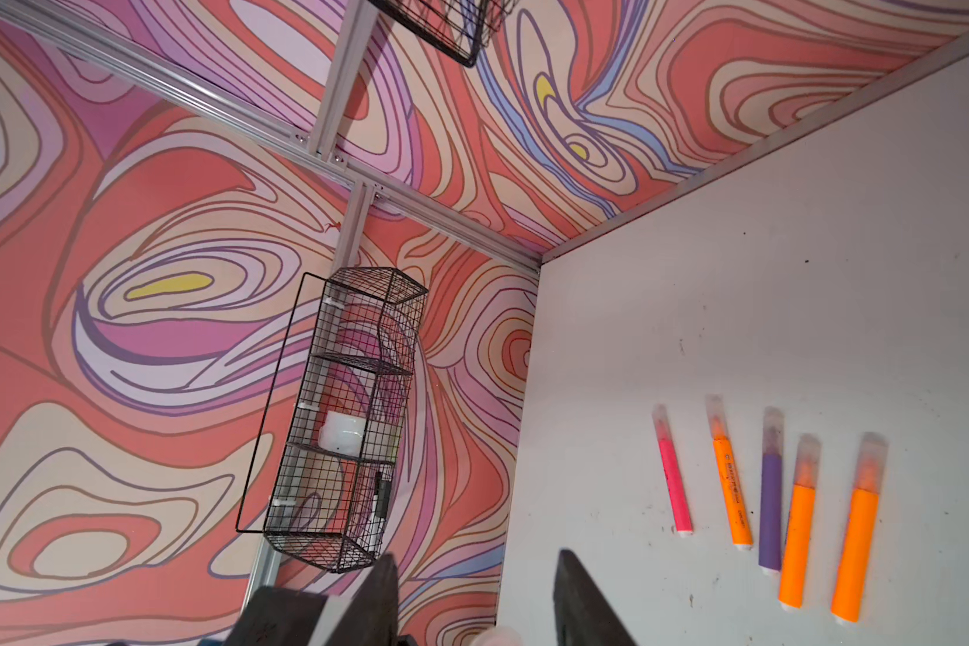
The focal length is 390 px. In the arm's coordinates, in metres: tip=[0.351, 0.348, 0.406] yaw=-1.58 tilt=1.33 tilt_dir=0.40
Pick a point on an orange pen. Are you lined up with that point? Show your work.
Orange pen: pixel (855, 546)
Spot straight below the gripper: (966, 619)
Gap right in the picture ~ -0.034 m
Gap up in the picture ~ 0.046 m
Picture right, in the arm's axes = (cos(yaw), sin(yaw)) = (cos(-1.58), sin(-1.58)) = (-0.009, -1.000)
Picture up, in the arm's axes = (-sin(yaw), cos(yaw)) = (1.000, -0.009)
Move = gap right * picture right + gap up * picture up = -0.034 * (-0.009, -1.000) + 0.046 * (1.000, -0.009) = (0.046, 0.034) m
Goal = tip + move = (0.351, 0.348) + (0.046, 0.034) = (0.397, 0.382) m
Length of the move = sqrt(0.046**2 + 0.034**2) = 0.057 m
Lined up (within 0.02 m)? 0.057 >= 0.02, so no
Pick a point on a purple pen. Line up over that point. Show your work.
Purple pen: pixel (772, 485)
Spot straight below the gripper: (966, 619)
Gap right in the picture ~ -0.071 m
Gap up in the picture ~ 0.100 m
Picture right, in the arm's axes = (cos(yaw), sin(yaw)) = (cos(-1.58), sin(-1.58)) = (-0.009, -1.000)
Picture up, in the arm's axes = (-sin(yaw), cos(yaw)) = (1.000, -0.009)
Move = gap right * picture right + gap up * picture up = -0.071 * (-0.009, -1.000) + 0.100 * (1.000, -0.009) = (0.101, 0.070) m
Goal = tip + move = (0.351, 0.348) + (0.101, 0.070) = (0.452, 0.418) m
Length of the move = sqrt(0.101**2 + 0.070**2) = 0.123 m
Lined up already (within 0.02 m)? 0.123 >= 0.02, so no
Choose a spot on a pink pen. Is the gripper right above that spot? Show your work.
Pink pen: pixel (673, 479)
Spot straight below the gripper: (966, 619)
Gap right in the picture ~ -0.163 m
Gap up in the picture ~ 0.132 m
Picture right, in the arm's axes = (cos(yaw), sin(yaw)) = (cos(-1.58), sin(-1.58)) = (-0.009, -1.000)
Picture up, in the arm's axes = (-sin(yaw), cos(yaw)) = (1.000, -0.009)
Move = gap right * picture right + gap up * picture up = -0.163 * (-0.009, -1.000) + 0.132 * (1.000, -0.009) = (0.133, 0.162) m
Goal = tip + move = (0.351, 0.348) + (0.133, 0.162) = (0.484, 0.510) m
Length of the move = sqrt(0.133**2 + 0.162**2) = 0.210 m
Lined up (within 0.02 m)? 0.210 >= 0.02, so no
